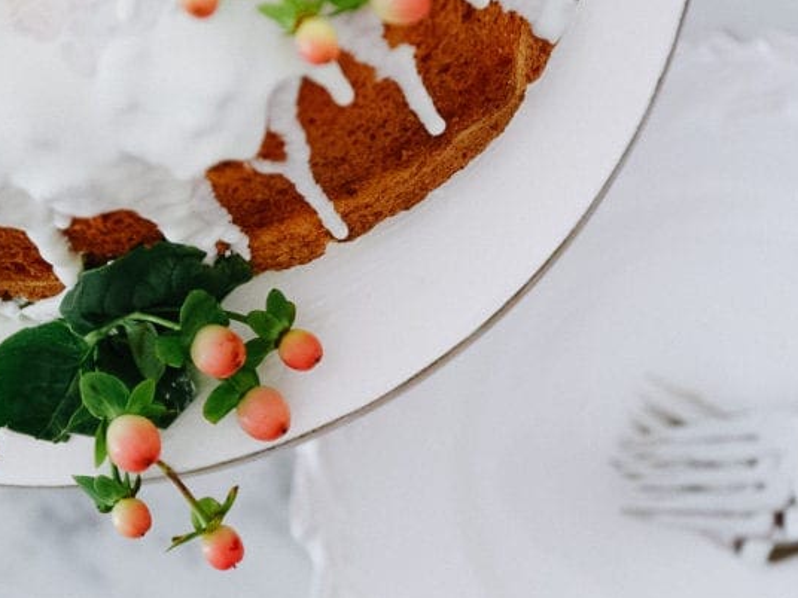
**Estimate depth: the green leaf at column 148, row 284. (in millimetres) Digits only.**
539

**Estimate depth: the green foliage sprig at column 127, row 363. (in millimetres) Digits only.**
550

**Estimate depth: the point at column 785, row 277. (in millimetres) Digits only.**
686

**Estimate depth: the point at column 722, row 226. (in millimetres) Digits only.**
686

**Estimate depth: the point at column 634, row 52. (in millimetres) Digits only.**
567

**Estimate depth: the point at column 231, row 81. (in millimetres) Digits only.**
499

